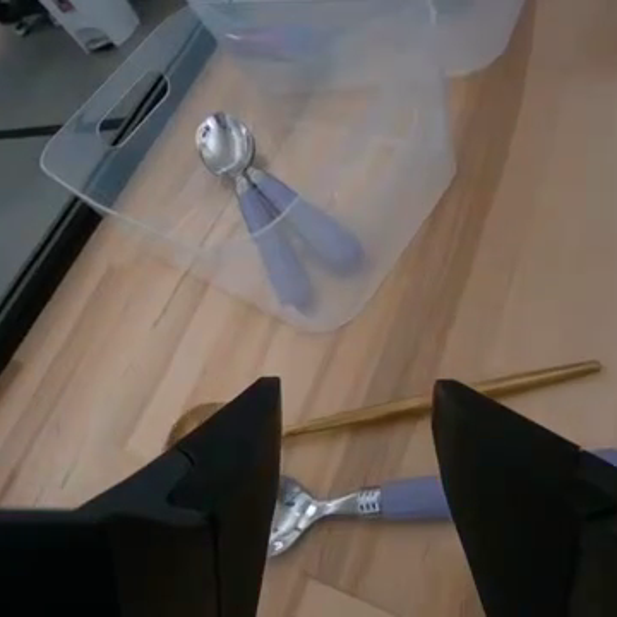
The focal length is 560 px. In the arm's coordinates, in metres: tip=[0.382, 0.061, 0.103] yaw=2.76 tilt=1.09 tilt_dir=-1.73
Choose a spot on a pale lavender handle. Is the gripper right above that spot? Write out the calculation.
Pale lavender handle: pixel (412, 497)
Where the gripper would land: (472, 560)
Error right in the image ≈ -0.016 m
Error up in the image ≈ 0.021 m
Image right, in the arm's axes = (cos(yaw), sin(yaw)) = (cos(2.76), sin(2.76)) = (-0.928, 0.372)
Image up, in the arm's axes = (-sin(yaw), cos(yaw)) = (-0.372, -0.928)
Move = error right · image right + error up · image up = -0.016 · (-0.928, 0.372) + 0.021 · (-0.372, -0.928) = (0.007, -0.025) m
New position = tip + move = (0.382, 0.061) + (0.007, -0.025) = (0.389, 0.036) m
Distance to move = √(0.007² + (-0.025)²) = 0.026 m
Lined up (within 0.02 m)? 0.026 ≥ 0.02, so no
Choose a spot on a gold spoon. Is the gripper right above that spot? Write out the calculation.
Gold spoon: pixel (530, 379)
Where the gripper would land: (472, 560)
Error right in the image ≈ 0.034 m
Error up in the image ≈ 0.059 m
Image right, in the arm's axes = (cos(yaw), sin(yaw)) = (cos(2.76), sin(2.76)) = (-0.928, 0.372)
Image up, in the arm's axes = (-sin(yaw), cos(yaw)) = (-0.372, -0.928)
Move = error right · image right + error up · image up = 0.034 · (-0.928, 0.372) + 0.059 · (-0.372, -0.928) = (-0.054, -0.042) m
New position = tip + move = (0.382, 0.061) + (-0.054, -0.042) = (0.328, 0.019) m
Distance to move = √((-0.054)² + (-0.042)²) = 0.068 m
Lined up (within 0.02 m)? 0.068 ≥ 0.02, so no
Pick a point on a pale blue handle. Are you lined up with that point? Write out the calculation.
Pale blue handle: pixel (333, 242)
Where the gripper would land: (472, 560)
Error right in the image ≈ -0.039 m
Error up in the image ≈ 0.154 m
Image right, in the arm's axes = (cos(yaw), sin(yaw)) = (cos(2.76), sin(2.76)) = (-0.928, 0.372)
Image up, in the arm's axes = (-sin(yaw), cos(yaw)) = (-0.372, -0.928)
Move = error right · image right + error up · image up = -0.039 · (-0.928, 0.372) + 0.154 · (-0.372, -0.928) = (-0.021, -0.157) m
New position = tip + move = (0.382, 0.061) + (-0.021, -0.157) = (0.361, -0.096) m
Distance to move = √((-0.021)² + (-0.157)²) = 0.158 m
Lined up (within 0.02 m)? 0.158 ≥ 0.02, so no
